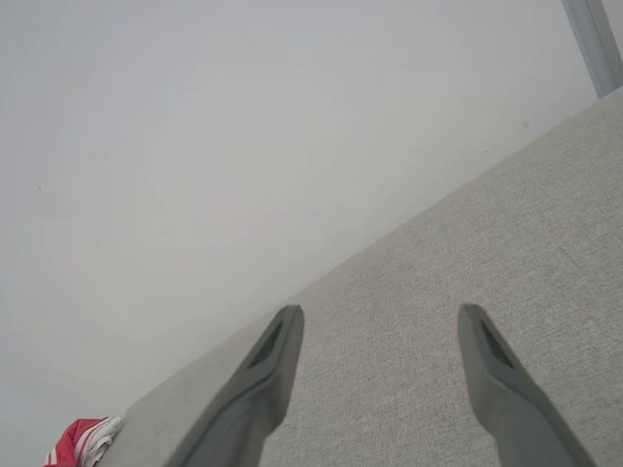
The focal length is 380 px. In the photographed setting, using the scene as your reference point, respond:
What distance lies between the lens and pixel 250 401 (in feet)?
0.25

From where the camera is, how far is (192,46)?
0.57 meters

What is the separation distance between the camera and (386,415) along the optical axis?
0.23 metres

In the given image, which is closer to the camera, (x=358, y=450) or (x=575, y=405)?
(x=575, y=405)

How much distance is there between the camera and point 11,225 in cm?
74.7

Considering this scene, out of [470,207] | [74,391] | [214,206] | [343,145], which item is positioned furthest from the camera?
[74,391]

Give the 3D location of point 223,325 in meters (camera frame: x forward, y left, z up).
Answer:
(0.792, 0.176, -0.188)

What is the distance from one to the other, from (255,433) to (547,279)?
8.49 inches

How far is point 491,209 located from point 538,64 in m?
0.31

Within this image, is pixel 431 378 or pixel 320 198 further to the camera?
pixel 320 198

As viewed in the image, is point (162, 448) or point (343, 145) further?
point (343, 145)

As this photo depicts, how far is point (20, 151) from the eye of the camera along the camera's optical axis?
0.68m

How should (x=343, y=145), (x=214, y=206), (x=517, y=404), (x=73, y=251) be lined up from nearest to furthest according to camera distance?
(x=517, y=404) < (x=343, y=145) < (x=214, y=206) < (x=73, y=251)

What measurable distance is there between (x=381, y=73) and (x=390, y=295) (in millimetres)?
352

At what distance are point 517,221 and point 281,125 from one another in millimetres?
401

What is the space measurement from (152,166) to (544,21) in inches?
23.62

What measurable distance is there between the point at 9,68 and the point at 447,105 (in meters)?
0.62

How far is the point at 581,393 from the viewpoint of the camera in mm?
156

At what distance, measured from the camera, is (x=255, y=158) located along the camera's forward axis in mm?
625

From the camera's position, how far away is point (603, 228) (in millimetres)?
218

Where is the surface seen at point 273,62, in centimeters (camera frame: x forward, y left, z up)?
(56.2, 4.8, 23.1)

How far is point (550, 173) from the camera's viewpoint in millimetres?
308

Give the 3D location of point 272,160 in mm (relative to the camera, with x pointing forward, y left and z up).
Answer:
(622, 56, 112)
